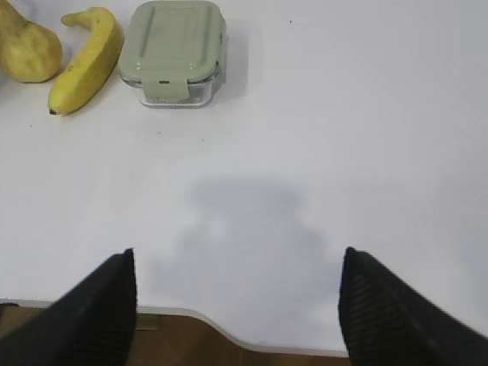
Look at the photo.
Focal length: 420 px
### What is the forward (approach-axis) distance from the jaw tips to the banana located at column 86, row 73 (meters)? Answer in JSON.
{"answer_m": 0.38}

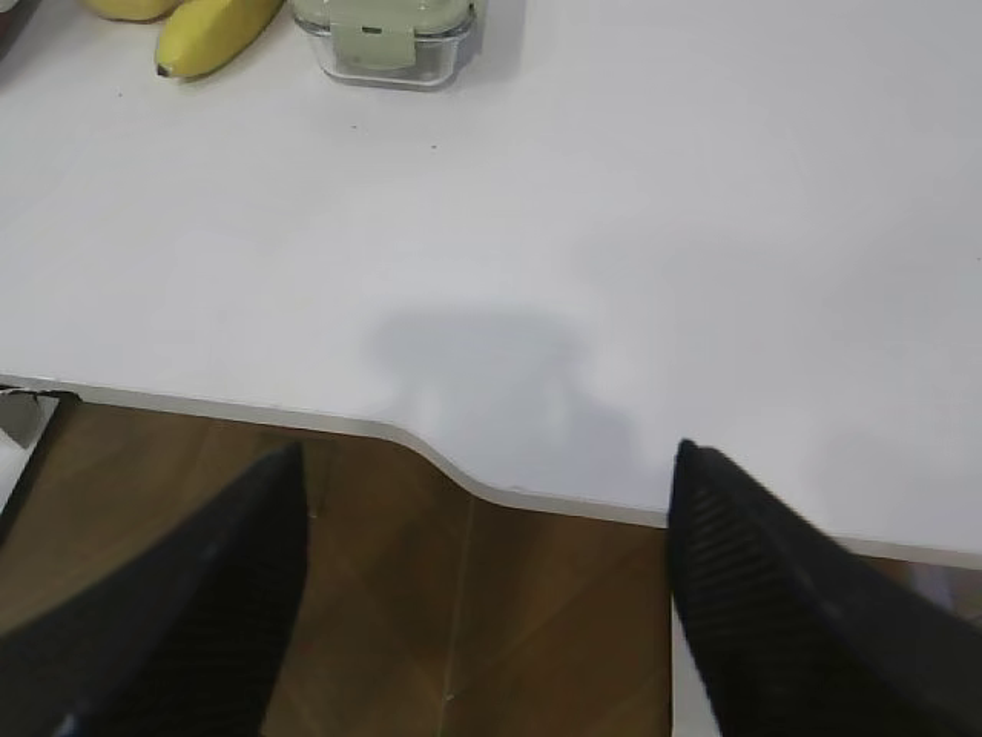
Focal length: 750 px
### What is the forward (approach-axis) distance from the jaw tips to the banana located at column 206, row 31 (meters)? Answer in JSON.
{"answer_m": 0.38}

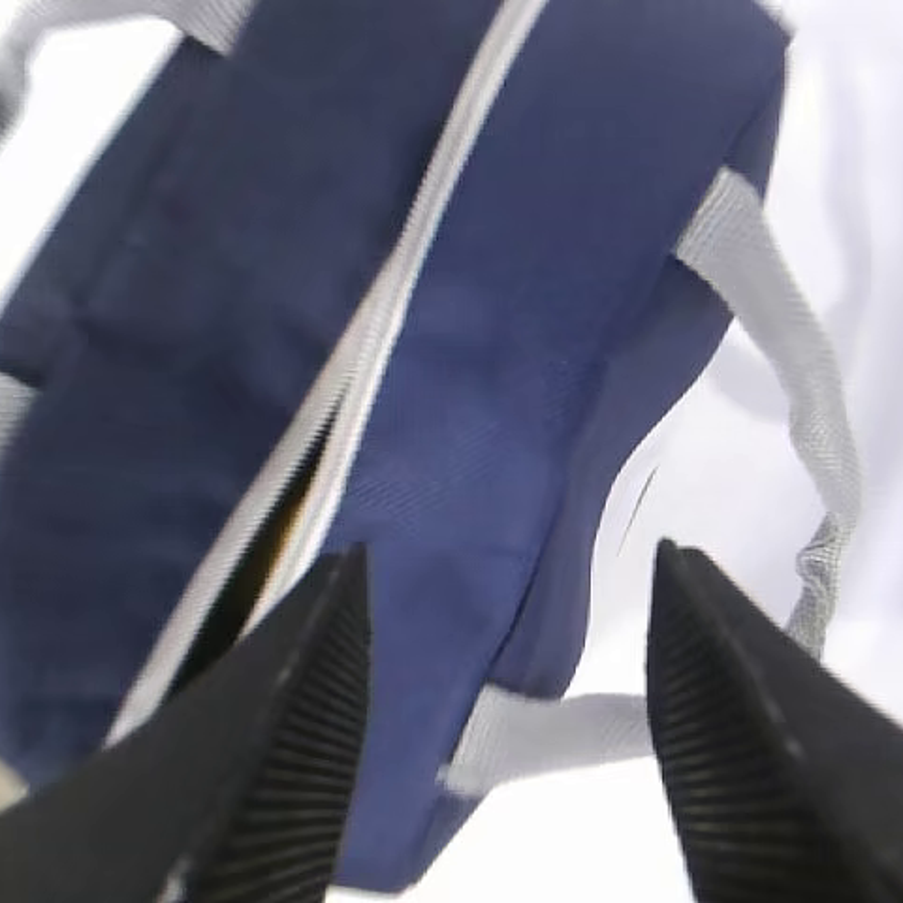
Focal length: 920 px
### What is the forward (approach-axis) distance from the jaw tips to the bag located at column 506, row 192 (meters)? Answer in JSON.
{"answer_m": 0.09}

